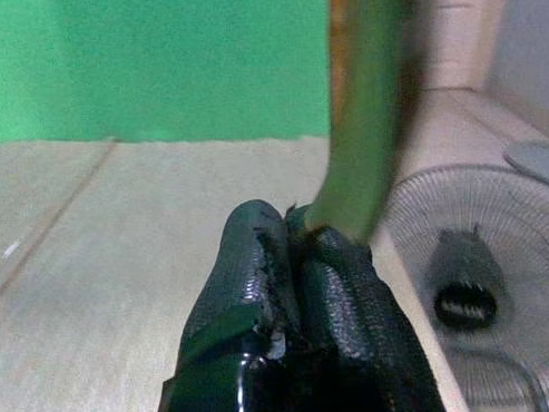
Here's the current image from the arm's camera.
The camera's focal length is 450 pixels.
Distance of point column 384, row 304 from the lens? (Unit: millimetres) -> 68 mm.
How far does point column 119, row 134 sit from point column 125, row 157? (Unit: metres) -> 0.048 m.
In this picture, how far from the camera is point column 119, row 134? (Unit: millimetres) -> 409 mm.
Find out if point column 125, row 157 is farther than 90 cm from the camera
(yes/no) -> No.
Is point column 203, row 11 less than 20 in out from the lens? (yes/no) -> Yes.
